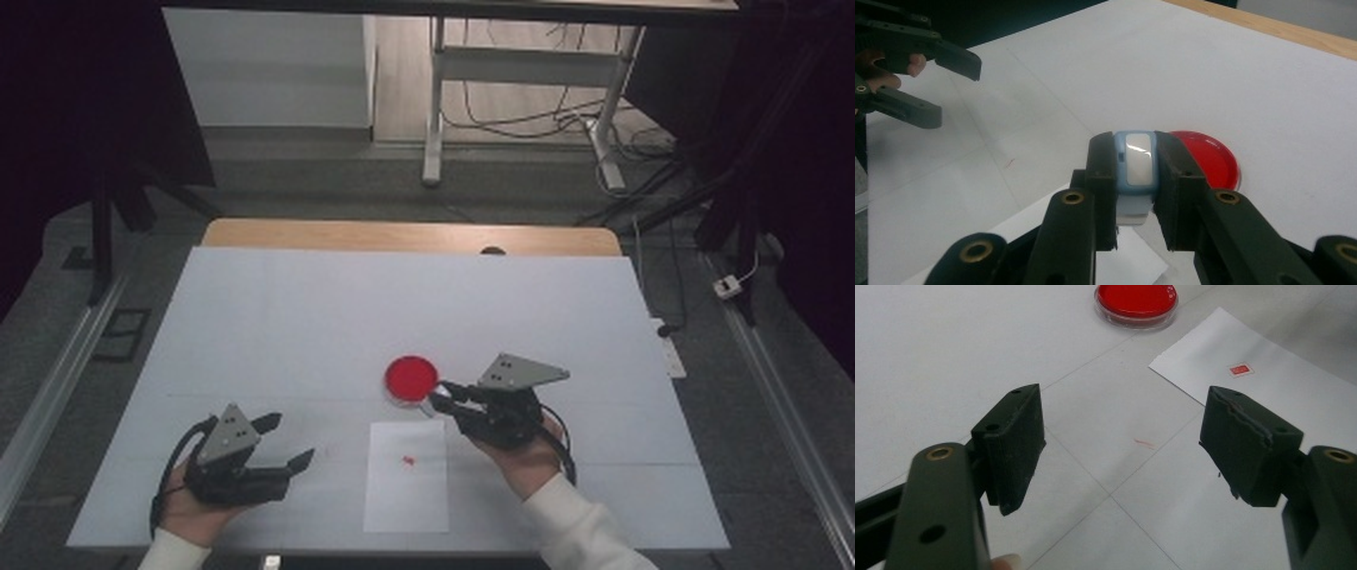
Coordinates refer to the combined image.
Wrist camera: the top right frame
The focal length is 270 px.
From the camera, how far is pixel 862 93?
174mm

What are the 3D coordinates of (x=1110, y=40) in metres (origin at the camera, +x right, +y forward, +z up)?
(0.007, 0.409, 0.154)

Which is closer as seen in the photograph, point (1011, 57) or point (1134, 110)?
point (1134, 110)

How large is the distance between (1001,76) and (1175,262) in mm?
314

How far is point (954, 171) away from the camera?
0.833ft

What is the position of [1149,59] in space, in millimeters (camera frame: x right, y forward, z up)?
(57, 359, 111)

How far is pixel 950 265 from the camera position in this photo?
0.175 ft

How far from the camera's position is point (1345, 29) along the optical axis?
1261 mm

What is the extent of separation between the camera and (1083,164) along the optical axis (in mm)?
243

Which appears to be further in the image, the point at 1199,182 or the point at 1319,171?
the point at 1319,171

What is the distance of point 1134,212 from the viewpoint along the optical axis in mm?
97

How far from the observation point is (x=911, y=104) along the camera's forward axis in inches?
7.21

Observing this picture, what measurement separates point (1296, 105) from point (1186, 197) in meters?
0.259

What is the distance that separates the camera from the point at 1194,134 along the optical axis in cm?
23.1

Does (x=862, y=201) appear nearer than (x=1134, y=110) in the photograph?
No

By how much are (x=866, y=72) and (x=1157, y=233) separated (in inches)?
11.10

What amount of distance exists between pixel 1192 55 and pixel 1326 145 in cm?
18.7
